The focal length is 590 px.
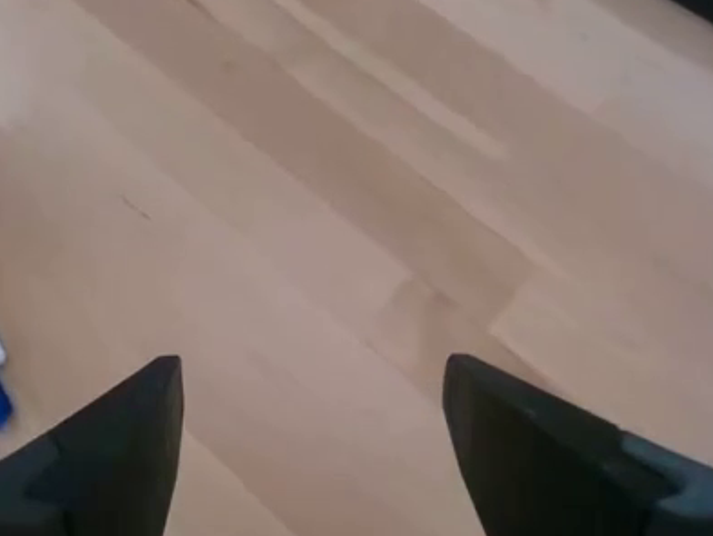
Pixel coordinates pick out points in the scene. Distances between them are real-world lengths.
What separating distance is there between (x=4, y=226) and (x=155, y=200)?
0.288 feet

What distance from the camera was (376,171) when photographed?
1.120 ft

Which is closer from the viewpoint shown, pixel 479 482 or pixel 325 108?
pixel 479 482

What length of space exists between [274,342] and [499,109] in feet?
0.622

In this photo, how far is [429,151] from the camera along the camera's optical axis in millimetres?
348

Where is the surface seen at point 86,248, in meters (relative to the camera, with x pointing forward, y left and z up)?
(0.312, 0.151, 0.011)

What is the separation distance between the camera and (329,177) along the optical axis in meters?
0.338

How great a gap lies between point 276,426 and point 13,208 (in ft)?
0.641

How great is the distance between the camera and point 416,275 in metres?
0.323

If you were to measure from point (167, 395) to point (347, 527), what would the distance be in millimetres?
225

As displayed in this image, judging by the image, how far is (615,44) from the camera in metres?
0.381

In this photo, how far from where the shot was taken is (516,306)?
0.322 m

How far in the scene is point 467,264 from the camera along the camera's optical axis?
0.328 metres

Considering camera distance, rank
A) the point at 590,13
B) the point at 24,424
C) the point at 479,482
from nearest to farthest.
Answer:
the point at 479,482, the point at 24,424, the point at 590,13

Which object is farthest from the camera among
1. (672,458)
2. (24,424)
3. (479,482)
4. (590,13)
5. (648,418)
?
(590,13)

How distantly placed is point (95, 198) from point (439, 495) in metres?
0.243

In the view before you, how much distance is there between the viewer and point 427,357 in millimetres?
310

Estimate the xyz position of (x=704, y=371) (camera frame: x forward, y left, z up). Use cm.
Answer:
(31.9, -17.3, -5.2)

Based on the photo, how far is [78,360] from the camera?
0.291 meters

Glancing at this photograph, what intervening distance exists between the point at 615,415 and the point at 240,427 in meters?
0.186

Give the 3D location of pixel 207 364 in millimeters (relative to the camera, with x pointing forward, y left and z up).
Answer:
(297, 77, -50)

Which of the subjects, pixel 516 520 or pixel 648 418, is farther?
pixel 648 418

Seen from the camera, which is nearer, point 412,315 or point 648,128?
point 412,315
